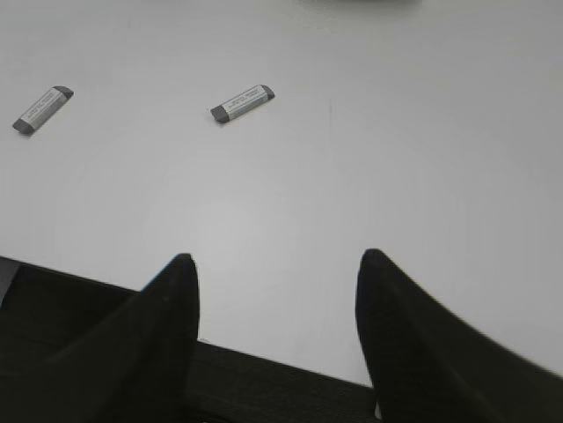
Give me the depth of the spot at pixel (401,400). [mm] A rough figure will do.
87 millimetres.

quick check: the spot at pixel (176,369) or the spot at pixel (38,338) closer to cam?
The spot at pixel (176,369).

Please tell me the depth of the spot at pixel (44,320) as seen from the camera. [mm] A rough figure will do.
1063 millimetres.

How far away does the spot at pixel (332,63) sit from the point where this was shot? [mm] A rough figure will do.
439 millimetres.

